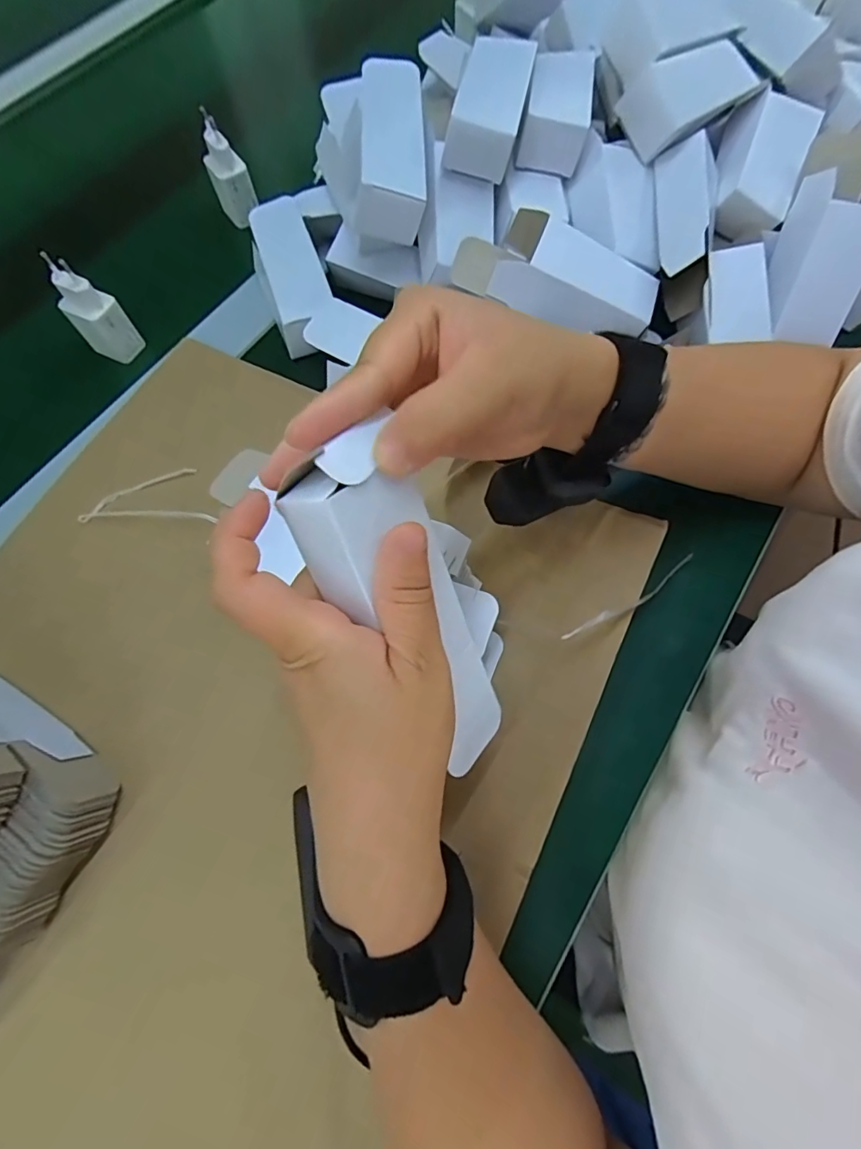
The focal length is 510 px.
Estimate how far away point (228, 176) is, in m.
0.436
